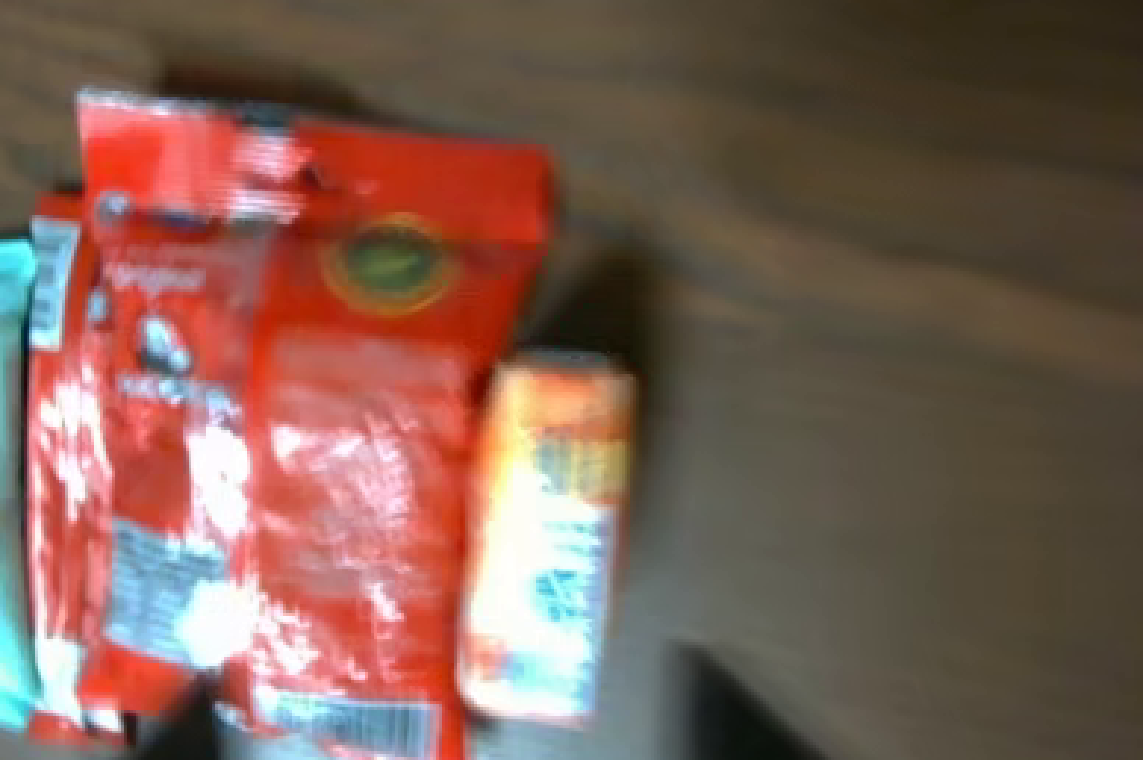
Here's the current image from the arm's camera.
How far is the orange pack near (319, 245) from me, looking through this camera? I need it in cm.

About 22.5 cm.

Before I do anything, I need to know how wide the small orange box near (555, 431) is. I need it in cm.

Somewhere near 3.0 cm.

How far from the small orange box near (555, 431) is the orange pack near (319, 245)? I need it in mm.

Around 75 mm, point to point.

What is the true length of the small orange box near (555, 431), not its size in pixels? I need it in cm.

It comes to about 7.6 cm.

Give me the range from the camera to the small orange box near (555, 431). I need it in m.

0.190 m or so.

